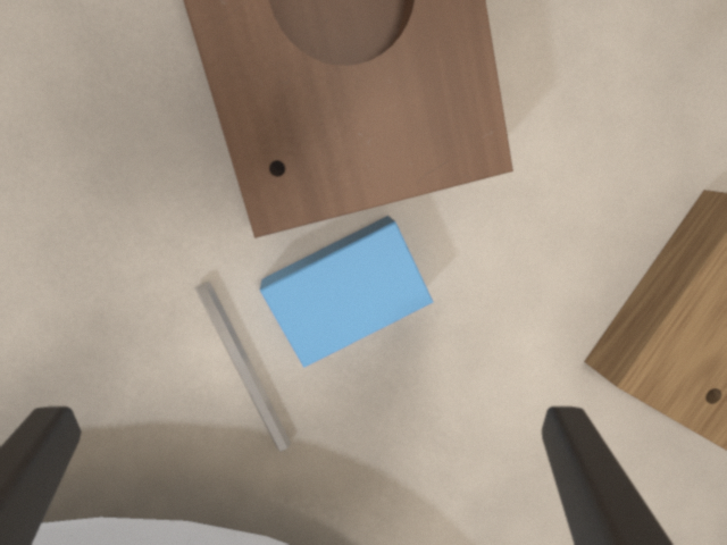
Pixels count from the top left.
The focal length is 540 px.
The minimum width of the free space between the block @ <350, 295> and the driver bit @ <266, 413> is 14 millimeters.
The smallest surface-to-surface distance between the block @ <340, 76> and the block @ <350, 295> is 7 millimeters.
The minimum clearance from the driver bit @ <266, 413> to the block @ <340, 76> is 23 millimeters.
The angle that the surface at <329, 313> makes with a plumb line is 90°.
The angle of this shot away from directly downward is 16°.
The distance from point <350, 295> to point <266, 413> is 48 millimeters.
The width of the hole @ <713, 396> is 5 millimeters.
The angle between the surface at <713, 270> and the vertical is 90°.
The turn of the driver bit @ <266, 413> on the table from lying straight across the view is 68°.
